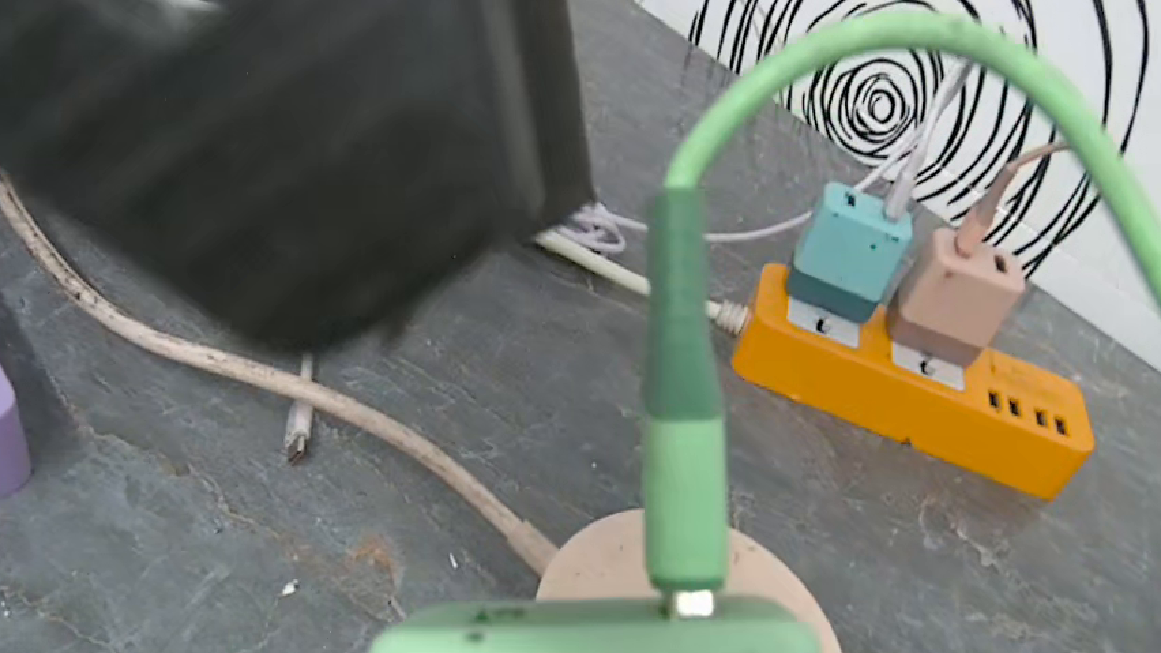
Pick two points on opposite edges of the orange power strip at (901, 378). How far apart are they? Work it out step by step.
Physical span ≈ 15.7 cm
Endpoints: (751, 319), (1090, 453)
Apparent span = √((1090 − 751)² + (453 − 319)²) = 365 px
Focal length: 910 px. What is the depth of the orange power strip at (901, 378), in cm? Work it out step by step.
Distance = focal length × physical span / apparent span = 910 × 15.7 / 365 = 39.1 cm
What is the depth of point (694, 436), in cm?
8.4
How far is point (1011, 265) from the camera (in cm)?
39.2
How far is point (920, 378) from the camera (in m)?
0.402
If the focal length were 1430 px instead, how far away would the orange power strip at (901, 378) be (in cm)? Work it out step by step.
Distance = focal length × physical span / apparent span = 1430 × 15.7 / 365 = 61.5 cm
